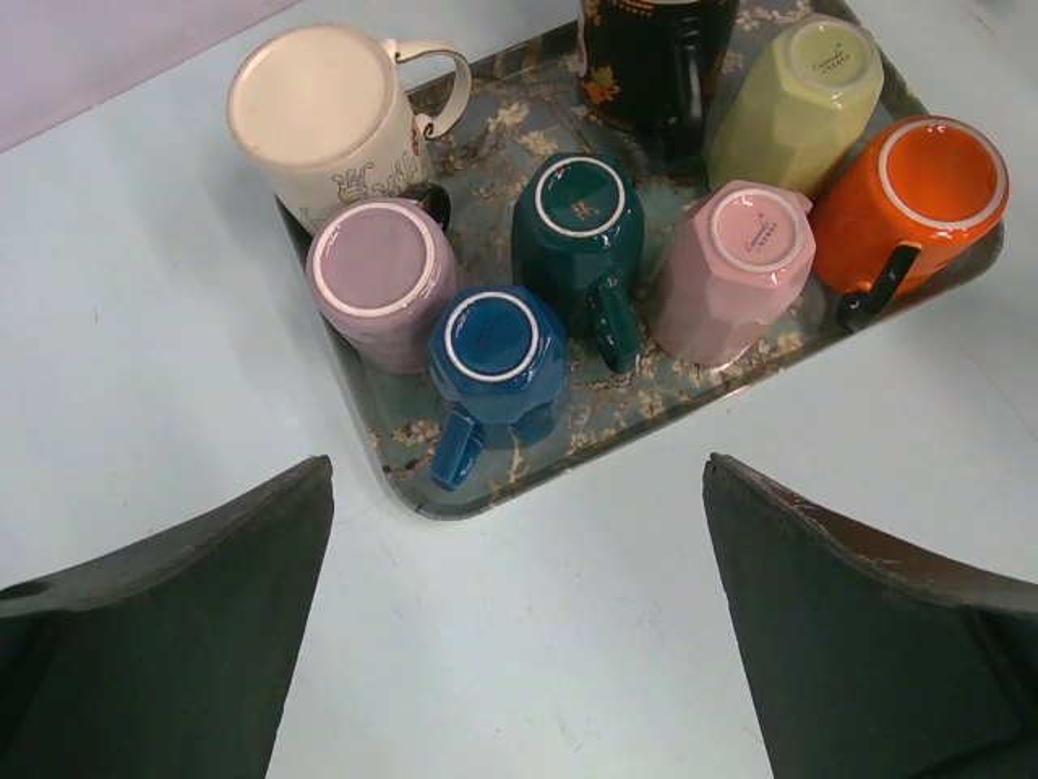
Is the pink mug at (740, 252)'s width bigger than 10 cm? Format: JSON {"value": false}
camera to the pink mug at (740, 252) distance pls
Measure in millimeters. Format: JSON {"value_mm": 323}
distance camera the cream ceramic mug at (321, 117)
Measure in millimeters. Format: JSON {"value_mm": 356}
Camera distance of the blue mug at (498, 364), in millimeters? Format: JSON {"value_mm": 313}
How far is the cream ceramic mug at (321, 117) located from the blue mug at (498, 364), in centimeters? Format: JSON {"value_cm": 18.0}
